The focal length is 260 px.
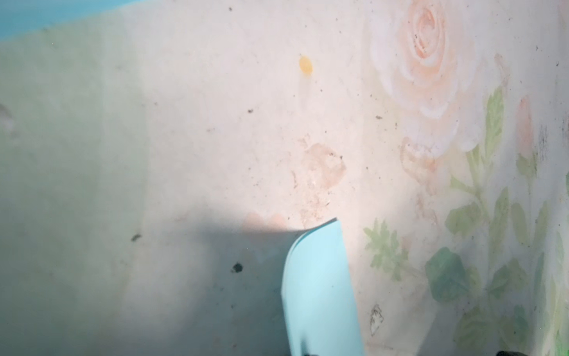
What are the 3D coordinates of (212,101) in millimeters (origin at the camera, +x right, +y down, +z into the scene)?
(-21, -21, 84)

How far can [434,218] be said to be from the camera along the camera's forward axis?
5.57 inches

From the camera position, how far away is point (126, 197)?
0.231 ft

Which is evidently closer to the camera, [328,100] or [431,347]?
[328,100]

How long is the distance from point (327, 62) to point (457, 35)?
109 millimetres

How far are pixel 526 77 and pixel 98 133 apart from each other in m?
0.299

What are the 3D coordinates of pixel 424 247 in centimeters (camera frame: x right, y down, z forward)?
(7.7, 3.6, 13.5)

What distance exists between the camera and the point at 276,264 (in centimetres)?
9.0

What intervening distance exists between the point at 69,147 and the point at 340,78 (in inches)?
3.57

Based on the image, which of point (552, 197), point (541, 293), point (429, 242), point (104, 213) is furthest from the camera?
point (552, 197)

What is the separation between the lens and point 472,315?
160mm

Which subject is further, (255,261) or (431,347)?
(431,347)

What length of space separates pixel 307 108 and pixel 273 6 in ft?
0.107

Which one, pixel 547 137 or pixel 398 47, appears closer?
pixel 398 47

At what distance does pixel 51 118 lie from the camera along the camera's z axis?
0.065m

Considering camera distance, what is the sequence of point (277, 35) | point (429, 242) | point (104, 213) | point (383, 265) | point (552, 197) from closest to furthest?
point (104, 213) < point (277, 35) < point (383, 265) < point (429, 242) < point (552, 197)

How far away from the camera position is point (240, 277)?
8.3 cm

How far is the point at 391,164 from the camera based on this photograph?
4.89 inches

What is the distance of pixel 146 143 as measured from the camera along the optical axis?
0.243 feet

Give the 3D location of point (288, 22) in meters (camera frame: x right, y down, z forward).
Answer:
(0.002, -0.050, 0.099)

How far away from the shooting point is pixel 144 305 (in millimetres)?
70

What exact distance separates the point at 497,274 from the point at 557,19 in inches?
10.16

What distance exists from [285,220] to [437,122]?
11.0 cm
